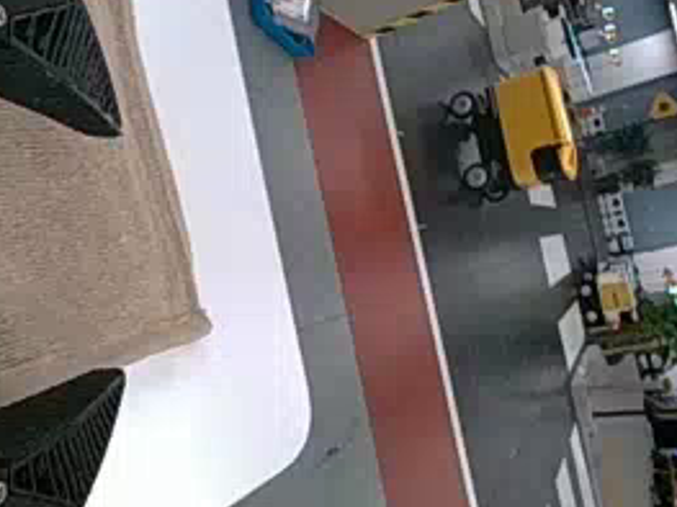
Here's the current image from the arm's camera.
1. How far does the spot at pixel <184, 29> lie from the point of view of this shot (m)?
Estimated at 0.366 m.
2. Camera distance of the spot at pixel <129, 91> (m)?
0.316 m, roughly.
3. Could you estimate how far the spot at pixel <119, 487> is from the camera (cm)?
It's roughly 25.7 cm from the lens.
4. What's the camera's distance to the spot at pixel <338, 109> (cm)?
Roughly 243.9 cm from the viewpoint.
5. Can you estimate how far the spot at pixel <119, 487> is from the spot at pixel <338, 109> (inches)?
I get 90.8 in.
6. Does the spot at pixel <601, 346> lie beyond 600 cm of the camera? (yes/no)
yes
